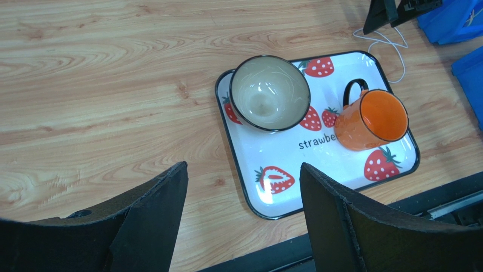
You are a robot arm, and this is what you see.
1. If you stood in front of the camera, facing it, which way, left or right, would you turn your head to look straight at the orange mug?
left
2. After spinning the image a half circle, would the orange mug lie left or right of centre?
left
